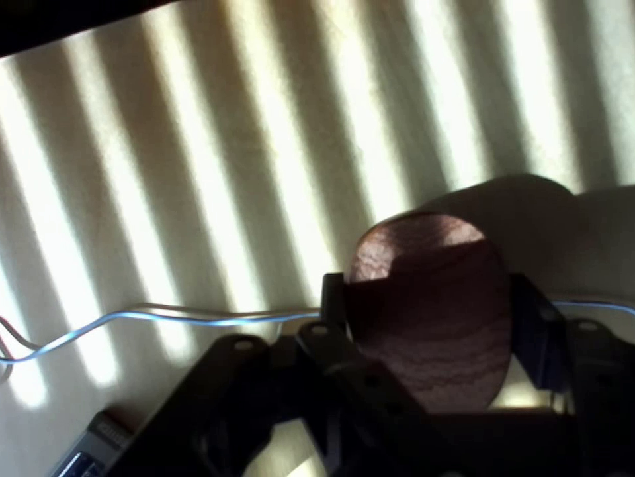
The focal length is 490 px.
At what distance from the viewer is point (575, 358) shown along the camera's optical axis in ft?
0.334

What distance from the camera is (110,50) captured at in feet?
0.568

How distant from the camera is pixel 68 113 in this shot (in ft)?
0.579

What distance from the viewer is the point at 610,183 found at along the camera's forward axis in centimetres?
16.9

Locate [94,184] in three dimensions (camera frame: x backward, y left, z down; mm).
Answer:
(-179, 80, -19)

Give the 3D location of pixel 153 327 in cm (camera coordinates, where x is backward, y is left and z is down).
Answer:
(-18.4, 6.1, 3.3)

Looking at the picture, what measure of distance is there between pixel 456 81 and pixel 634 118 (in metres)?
0.064

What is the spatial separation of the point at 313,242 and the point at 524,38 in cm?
10.2

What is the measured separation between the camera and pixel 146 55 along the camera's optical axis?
0.173 metres

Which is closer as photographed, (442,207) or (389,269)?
(389,269)

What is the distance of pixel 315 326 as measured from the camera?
0.125m

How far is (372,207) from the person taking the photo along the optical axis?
0.175m

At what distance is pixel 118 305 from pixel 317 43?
0.120m

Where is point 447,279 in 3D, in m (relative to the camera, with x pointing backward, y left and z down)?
(-0.146, -0.040, 0.012)

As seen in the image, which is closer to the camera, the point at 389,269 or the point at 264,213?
the point at 389,269

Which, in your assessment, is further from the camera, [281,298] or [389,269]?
[281,298]

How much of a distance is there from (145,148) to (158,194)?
1.7cm

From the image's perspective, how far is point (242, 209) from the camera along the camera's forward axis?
0.178 m

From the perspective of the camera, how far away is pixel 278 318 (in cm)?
18.2

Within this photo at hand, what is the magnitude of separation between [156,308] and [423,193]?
0.107 m
